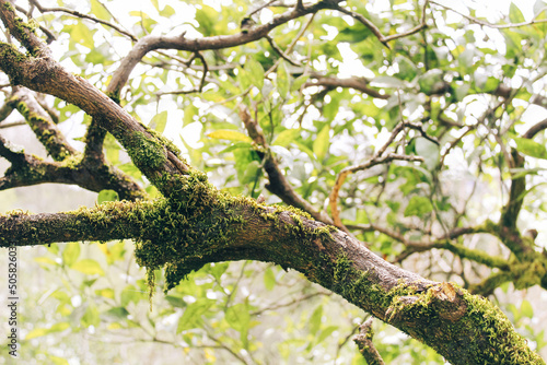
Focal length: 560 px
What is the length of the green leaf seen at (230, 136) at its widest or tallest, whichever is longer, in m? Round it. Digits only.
0.1

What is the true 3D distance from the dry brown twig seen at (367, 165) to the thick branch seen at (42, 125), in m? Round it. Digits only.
0.8

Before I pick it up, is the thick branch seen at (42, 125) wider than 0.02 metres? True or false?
True.

